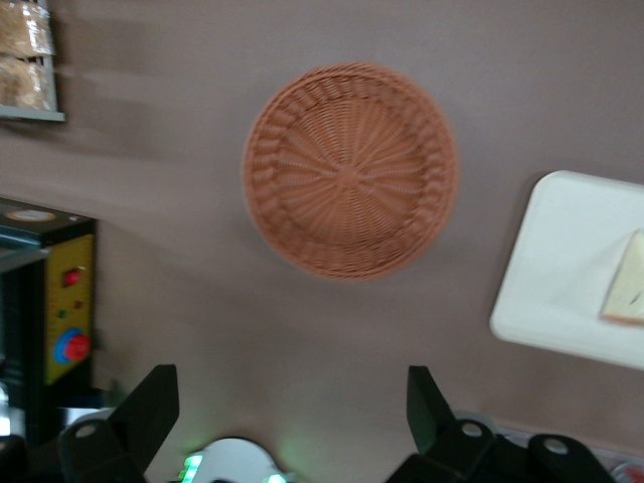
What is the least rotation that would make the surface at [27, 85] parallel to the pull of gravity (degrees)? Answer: 80
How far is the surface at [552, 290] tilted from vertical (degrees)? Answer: 89
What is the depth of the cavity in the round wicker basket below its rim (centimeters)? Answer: 4.6
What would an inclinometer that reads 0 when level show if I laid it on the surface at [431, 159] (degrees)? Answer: 55
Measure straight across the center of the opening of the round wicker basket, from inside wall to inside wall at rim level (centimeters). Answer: 27.6
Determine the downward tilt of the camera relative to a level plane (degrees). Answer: 75
